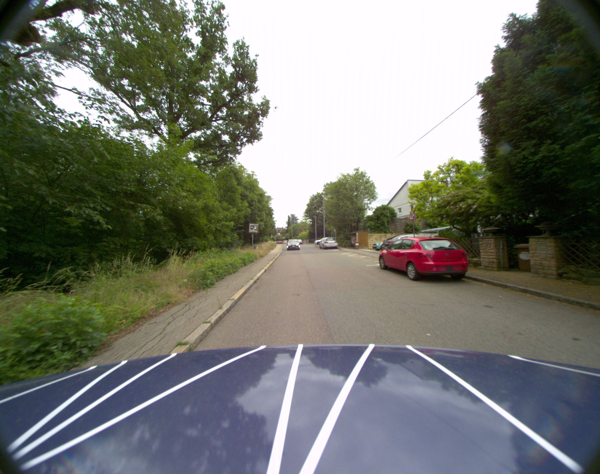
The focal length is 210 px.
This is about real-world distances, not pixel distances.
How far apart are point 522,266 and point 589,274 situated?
6.73 ft

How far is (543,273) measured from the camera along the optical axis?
5.99m

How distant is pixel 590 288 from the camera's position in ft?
16.5

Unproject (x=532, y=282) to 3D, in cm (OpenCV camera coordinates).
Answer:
(659, 123, 600)

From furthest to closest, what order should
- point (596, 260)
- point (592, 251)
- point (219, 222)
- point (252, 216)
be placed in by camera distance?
point (252, 216), point (219, 222), point (592, 251), point (596, 260)

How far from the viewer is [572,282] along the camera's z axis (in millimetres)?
5374

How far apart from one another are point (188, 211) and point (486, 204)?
41.4 feet

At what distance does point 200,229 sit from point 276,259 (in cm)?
562

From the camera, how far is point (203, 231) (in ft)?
40.0

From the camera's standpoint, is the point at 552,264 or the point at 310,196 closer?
the point at 552,264

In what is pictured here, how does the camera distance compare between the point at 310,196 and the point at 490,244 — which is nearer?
the point at 490,244

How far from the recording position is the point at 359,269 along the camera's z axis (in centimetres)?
1013

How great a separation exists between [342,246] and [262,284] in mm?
23237

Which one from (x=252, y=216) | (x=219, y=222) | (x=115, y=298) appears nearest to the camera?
(x=115, y=298)

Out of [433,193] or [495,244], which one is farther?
[433,193]

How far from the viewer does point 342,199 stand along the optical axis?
104ft

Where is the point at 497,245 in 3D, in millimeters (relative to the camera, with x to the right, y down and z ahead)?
(6841, 227, 7335)

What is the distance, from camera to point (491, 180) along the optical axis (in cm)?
652

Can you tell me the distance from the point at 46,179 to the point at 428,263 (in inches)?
451

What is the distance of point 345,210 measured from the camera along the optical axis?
2852 cm

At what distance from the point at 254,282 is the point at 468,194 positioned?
1014 centimetres

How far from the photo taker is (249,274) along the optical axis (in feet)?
30.8

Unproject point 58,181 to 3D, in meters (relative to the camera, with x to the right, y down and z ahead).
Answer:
(-7.12, -1.70, 6.17)
